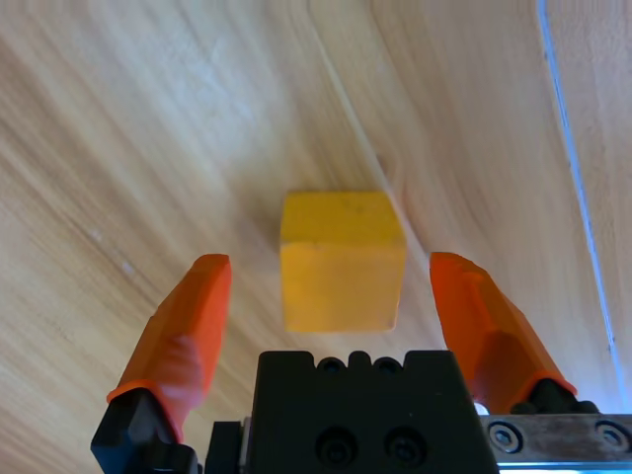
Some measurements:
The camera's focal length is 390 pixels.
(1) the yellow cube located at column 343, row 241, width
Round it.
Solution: Just about 4 cm.
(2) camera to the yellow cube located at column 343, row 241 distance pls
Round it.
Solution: I'd estimate 12 cm.
